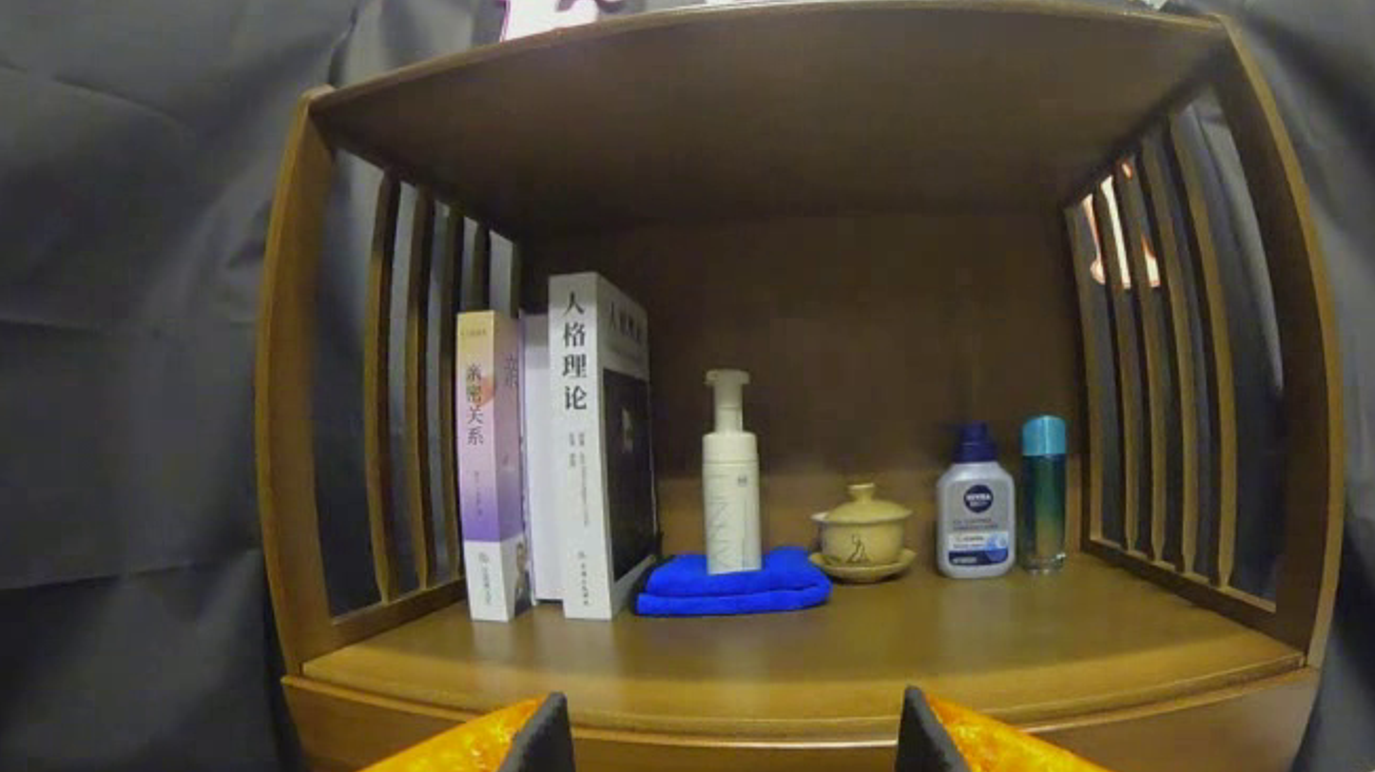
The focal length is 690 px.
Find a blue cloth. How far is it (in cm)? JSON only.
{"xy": [787, 585], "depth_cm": 46.0}
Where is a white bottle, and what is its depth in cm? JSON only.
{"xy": [730, 484], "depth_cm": 52.0}
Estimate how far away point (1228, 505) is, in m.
0.34
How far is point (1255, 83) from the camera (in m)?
0.25
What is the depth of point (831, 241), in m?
0.63
